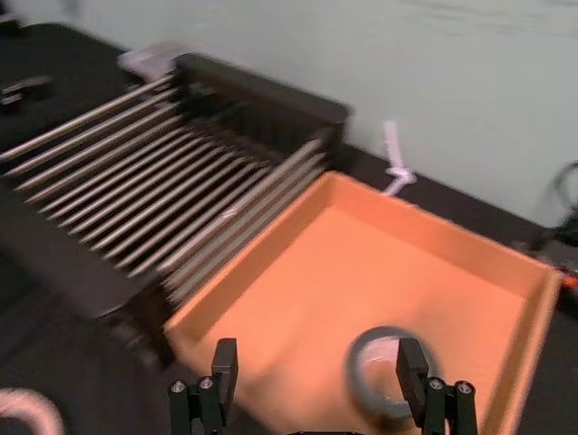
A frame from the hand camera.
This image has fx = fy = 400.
The camera sees point column 549, row 278 at a depth of 27.9cm.
The Euclidean distance from point column 242, row 365 to point column 405, row 117 measures 29.5cm.
In camera coordinates, point column 550, row 45 has a depth of 30.0cm.
In this image, the depth of point column 405, row 117 is roughly 41.6cm.
